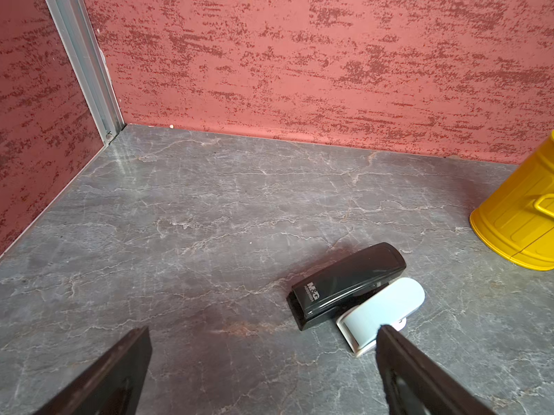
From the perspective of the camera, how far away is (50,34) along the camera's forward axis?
0.291 metres

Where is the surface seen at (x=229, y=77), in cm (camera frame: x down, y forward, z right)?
(-20.1, 38.0, -8.0)

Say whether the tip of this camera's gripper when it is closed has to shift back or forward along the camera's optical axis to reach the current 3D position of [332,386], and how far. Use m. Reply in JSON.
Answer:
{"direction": "forward", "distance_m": 0.084}

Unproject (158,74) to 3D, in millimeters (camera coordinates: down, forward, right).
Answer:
(-208, 375, -199)

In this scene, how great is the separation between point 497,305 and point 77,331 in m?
0.383

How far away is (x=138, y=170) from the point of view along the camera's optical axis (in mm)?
313

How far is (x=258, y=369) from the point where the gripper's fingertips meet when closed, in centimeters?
10.7

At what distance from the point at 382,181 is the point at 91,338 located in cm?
38.5

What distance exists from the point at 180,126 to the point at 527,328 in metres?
0.529

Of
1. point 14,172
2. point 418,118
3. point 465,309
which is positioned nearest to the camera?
point 465,309

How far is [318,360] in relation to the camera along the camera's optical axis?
0.189 meters

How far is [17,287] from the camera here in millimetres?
190

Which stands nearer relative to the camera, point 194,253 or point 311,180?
point 194,253

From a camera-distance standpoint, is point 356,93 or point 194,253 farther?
point 356,93

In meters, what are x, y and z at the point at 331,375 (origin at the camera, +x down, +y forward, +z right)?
(0.121, 0.184, 0.041)

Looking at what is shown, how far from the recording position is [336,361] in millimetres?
191

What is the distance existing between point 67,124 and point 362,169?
462 millimetres

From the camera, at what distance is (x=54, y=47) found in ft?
0.980

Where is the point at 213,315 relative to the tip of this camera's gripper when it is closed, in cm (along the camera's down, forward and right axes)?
(3.8, 10.4, -4.9)

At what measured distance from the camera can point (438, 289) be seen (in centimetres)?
25.1

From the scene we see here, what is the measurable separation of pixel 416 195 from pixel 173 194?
33.8 centimetres

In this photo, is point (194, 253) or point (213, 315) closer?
point (213, 315)

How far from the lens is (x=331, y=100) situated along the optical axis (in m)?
0.405

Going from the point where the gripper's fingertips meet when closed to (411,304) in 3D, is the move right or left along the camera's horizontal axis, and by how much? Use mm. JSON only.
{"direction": "right", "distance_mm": 107}

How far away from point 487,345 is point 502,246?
125mm

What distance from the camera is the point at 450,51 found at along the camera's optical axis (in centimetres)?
36.1

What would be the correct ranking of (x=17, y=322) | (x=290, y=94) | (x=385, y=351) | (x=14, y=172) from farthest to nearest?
(x=290, y=94), (x=14, y=172), (x=17, y=322), (x=385, y=351)
